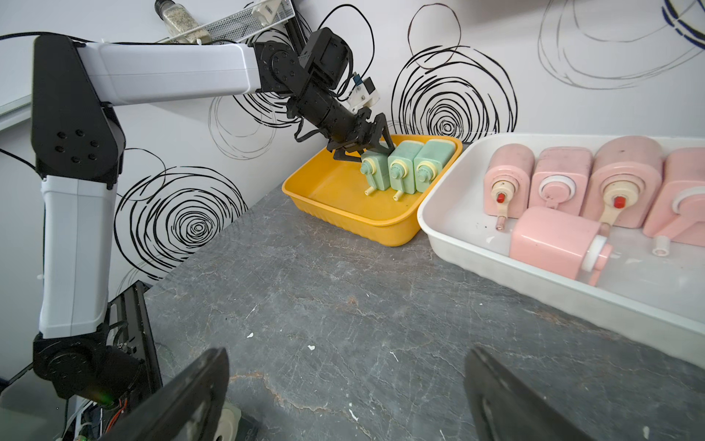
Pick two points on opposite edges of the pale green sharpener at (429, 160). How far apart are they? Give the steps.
Actual size ≈ 8.7 cm
Endpoints: (415, 181), (445, 140)
Size in pixels = sqrt((445 - 415)^2 + (181 - 140)^2) = 51 px
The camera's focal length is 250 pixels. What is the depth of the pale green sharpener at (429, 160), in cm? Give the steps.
Distance = focal length * actual size / size in pixels = 250 * 8.7 / 51 = 42.6 cm
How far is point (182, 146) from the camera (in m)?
0.64
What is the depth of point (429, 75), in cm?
58.6
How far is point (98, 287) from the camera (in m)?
0.30
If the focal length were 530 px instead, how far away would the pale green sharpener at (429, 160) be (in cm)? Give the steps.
Distance = focal length * actual size / size in pixels = 530 * 8.7 / 51 = 90.4 cm
